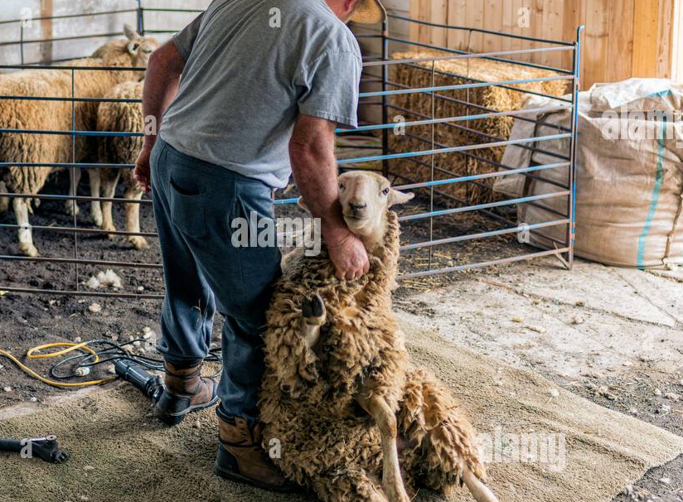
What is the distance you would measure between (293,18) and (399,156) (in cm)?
373

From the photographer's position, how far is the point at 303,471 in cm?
362

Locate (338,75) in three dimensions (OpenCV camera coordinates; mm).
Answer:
(-10, -555, 3323)

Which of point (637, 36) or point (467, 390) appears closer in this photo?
point (467, 390)

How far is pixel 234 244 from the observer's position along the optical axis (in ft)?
11.5

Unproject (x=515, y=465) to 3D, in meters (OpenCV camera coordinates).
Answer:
(0.65, 0.81, 3.94)

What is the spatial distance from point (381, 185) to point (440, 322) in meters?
1.96

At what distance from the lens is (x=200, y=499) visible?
3.64m

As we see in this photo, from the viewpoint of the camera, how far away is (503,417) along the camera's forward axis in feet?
14.2

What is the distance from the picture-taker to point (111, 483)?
373 centimetres

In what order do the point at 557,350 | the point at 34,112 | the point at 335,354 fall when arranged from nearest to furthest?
the point at 335,354 → the point at 557,350 → the point at 34,112

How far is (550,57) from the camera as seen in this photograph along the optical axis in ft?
26.2

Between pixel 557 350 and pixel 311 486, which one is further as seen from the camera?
pixel 557 350

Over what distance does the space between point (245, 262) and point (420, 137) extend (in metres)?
4.15

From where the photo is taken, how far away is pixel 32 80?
6.39 metres

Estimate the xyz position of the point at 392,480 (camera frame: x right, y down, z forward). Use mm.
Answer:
(165, 747, 3391)

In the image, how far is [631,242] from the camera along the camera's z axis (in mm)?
6318

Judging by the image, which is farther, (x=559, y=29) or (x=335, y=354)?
(x=559, y=29)

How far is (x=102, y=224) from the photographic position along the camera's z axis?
22.2ft

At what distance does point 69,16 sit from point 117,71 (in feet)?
4.82

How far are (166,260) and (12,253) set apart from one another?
2765 mm

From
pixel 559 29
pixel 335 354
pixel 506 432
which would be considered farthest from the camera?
pixel 559 29

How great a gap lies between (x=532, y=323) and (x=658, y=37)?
2499 millimetres
